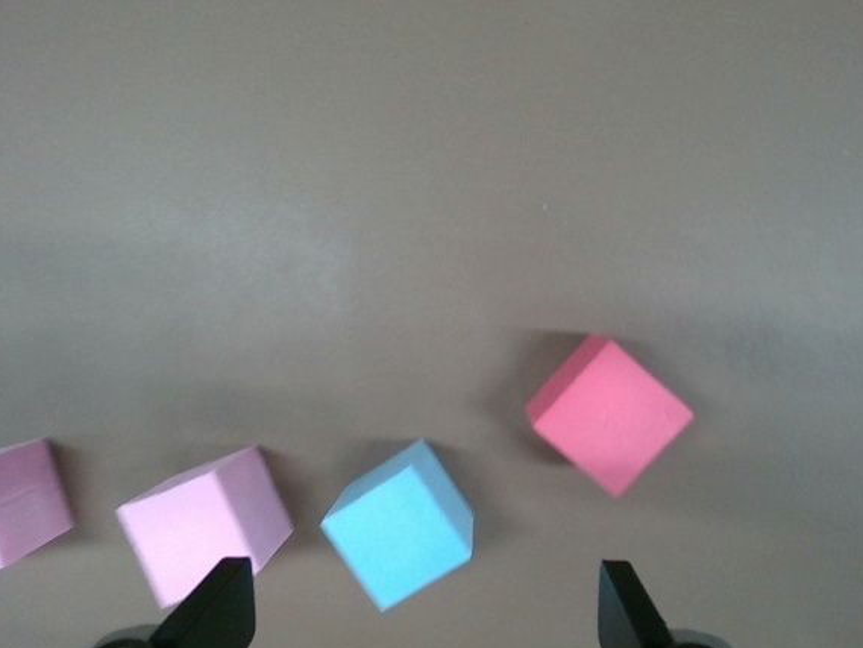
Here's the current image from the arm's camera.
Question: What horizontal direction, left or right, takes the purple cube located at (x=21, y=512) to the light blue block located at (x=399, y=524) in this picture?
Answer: right

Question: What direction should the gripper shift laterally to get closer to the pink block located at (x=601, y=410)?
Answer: right

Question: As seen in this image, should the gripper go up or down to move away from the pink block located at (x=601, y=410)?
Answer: down

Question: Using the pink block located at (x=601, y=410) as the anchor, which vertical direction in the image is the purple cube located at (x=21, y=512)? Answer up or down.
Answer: down

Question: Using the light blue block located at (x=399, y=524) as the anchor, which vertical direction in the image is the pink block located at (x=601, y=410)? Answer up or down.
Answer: up

